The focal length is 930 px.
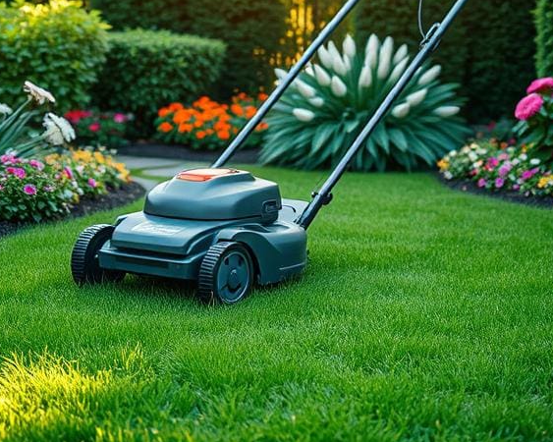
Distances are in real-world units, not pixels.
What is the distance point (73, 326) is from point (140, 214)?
2.67 ft

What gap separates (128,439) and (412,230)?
130 inches

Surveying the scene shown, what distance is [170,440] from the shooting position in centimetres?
269

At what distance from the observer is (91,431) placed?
2.76m

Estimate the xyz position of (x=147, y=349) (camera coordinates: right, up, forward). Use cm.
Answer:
(-48, -47, 348)

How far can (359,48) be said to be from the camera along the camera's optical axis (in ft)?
31.1

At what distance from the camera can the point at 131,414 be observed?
114 inches

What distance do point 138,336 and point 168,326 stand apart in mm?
158

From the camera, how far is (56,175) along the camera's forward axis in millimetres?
6133

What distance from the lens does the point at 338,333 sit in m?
3.70

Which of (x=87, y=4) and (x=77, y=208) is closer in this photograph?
(x=77, y=208)

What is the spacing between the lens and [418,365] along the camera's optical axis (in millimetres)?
3371

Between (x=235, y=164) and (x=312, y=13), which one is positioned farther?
(x=312, y=13)

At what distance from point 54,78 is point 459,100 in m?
3.87

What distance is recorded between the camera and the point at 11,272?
14.9ft

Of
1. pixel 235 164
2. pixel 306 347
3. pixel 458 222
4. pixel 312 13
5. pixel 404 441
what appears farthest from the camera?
pixel 312 13

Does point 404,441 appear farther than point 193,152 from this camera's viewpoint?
No

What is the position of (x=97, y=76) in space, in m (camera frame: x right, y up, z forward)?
(-1.91, 1.55, 9.90)

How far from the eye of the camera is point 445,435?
2.78 m

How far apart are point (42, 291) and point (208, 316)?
87cm

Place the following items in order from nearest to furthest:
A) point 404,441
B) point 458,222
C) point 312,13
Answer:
point 404,441 → point 458,222 → point 312,13

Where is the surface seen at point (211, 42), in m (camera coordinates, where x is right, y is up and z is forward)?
(-0.72, 1.98, 10.25)

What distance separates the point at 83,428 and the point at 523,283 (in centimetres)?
246
